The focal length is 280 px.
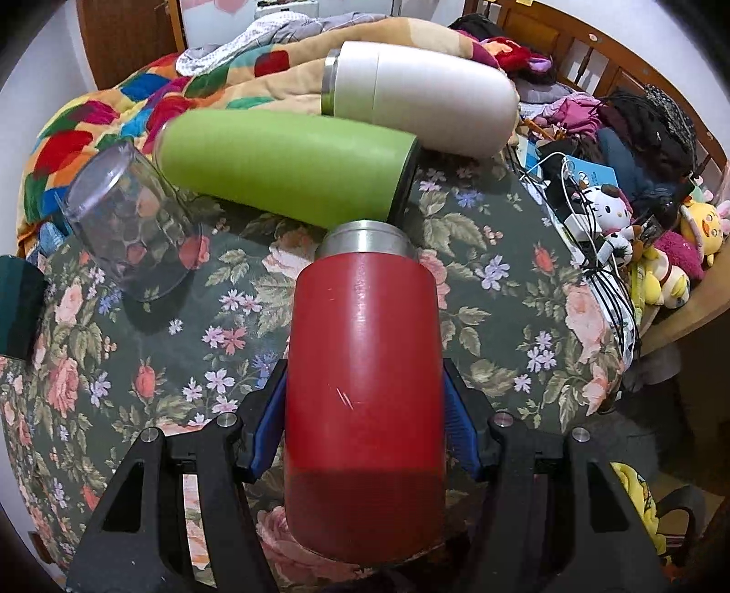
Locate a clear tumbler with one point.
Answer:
(127, 224)

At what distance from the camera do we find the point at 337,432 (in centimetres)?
7.5

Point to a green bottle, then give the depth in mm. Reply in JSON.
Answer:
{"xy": [282, 169], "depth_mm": 128}

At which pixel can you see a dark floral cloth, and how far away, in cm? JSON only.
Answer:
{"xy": [502, 291], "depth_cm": 16.4}

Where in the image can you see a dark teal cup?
(18, 310)

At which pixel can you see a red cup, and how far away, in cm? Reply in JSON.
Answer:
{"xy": [365, 388], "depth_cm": 7.9}

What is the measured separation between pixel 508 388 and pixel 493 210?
5.07 inches

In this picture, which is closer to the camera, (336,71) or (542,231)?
(336,71)

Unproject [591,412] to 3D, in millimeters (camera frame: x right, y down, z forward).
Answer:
(155, 82, 134)

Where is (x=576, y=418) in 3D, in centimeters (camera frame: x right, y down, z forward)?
(13.7, 8.2, 13.2)

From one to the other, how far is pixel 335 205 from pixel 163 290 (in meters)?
0.123

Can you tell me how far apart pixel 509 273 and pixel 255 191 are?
0.542 feet

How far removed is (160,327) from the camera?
0.453ft

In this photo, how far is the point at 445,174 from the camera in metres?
0.202

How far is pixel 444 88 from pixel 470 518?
0.263m

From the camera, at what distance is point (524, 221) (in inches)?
7.52

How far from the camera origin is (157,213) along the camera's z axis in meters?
0.120

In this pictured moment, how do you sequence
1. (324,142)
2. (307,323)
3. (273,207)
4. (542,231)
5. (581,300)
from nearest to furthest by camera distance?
(307,323), (324,142), (273,207), (581,300), (542,231)

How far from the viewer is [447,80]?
14.3cm

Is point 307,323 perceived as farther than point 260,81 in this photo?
No

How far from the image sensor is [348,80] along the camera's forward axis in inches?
5.64

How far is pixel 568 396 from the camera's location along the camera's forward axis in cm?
13.9

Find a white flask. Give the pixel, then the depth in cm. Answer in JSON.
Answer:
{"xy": [419, 91], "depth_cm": 14.7}
